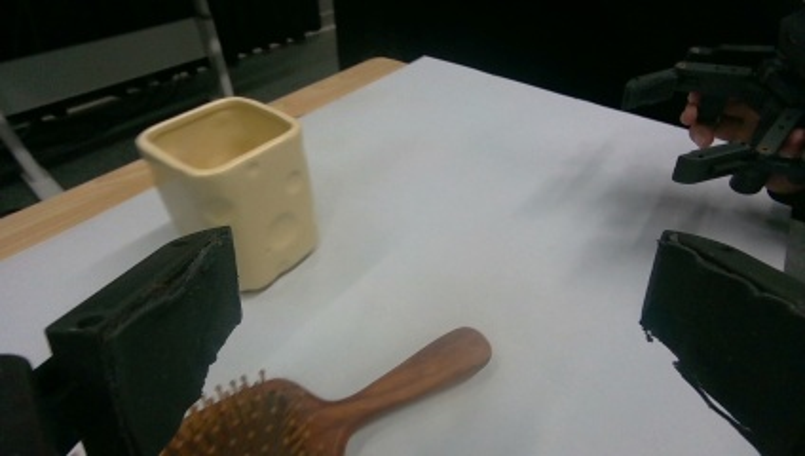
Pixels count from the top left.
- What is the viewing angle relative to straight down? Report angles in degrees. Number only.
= 47
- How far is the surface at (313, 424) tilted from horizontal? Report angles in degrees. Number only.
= 6
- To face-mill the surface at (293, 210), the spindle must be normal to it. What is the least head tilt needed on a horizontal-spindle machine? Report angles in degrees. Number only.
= 2
